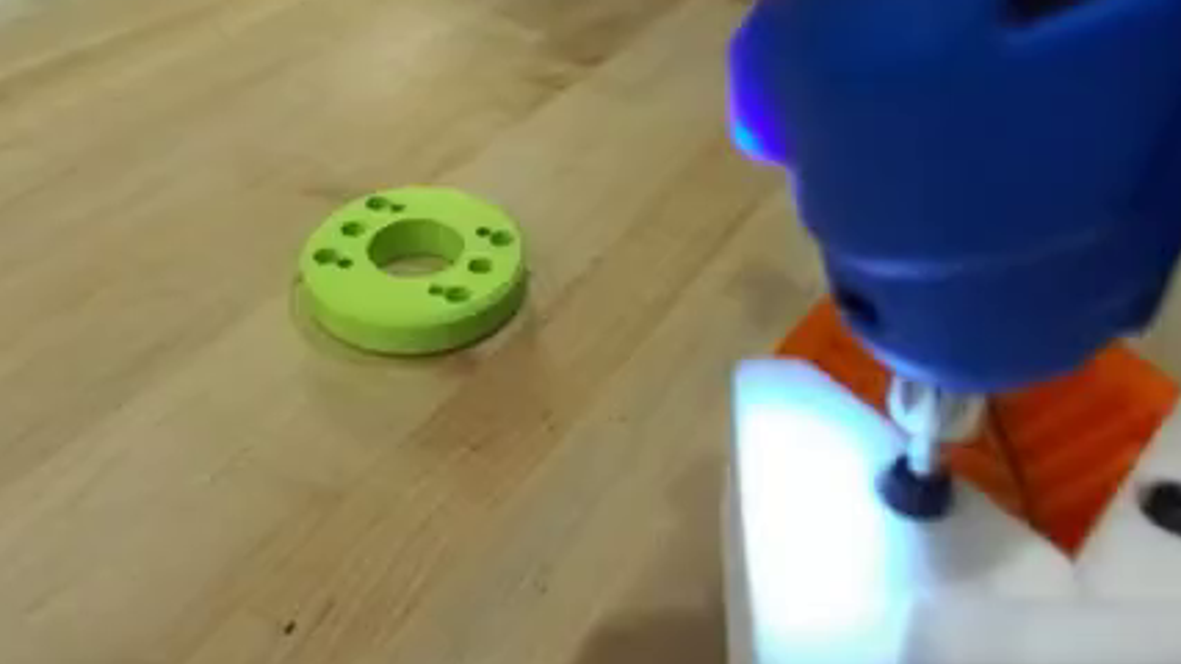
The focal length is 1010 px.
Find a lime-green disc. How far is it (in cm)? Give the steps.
Location: (410, 264)
Edge pixels: (300, 271), (526, 271)
Apparent size = 526 - 300 = 226 px
Physical size ~ 8.8 cm
Distance from the camera = focal length * physical size / apparent size = 1010 * 8.8 / 226 = 39.3 cm
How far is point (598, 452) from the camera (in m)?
0.364
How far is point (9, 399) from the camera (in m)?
0.354
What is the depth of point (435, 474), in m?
0.348
